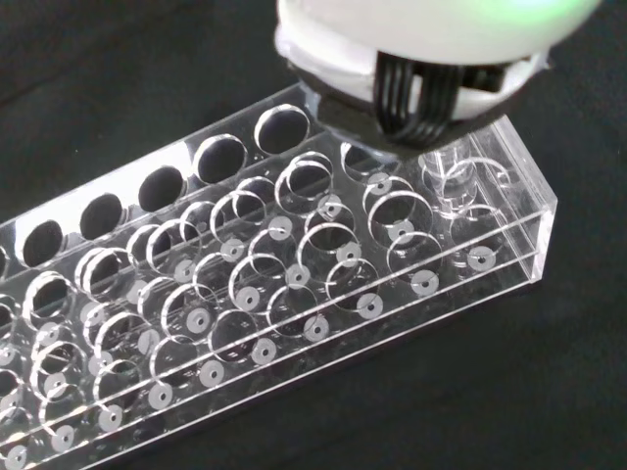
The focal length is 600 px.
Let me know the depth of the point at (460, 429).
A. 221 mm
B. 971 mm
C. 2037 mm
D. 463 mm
A
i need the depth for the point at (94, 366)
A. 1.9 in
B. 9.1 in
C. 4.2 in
B
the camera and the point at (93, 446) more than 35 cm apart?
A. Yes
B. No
B
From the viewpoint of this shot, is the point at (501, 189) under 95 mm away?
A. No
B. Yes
A
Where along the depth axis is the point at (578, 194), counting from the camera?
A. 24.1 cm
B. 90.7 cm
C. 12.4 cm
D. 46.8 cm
A
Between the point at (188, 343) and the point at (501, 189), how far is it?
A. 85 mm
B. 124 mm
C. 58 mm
B
